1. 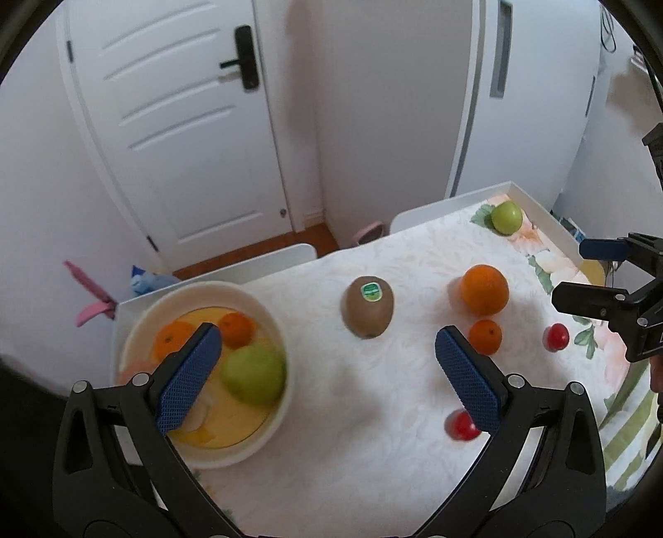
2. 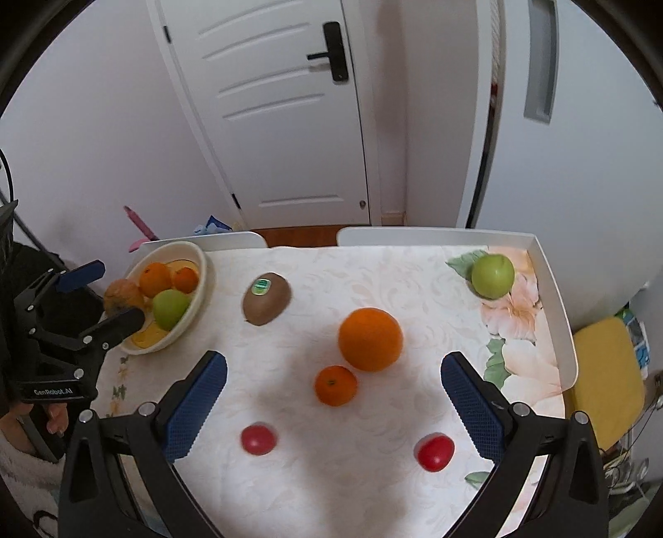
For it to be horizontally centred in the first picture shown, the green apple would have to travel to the left.
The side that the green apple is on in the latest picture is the right.
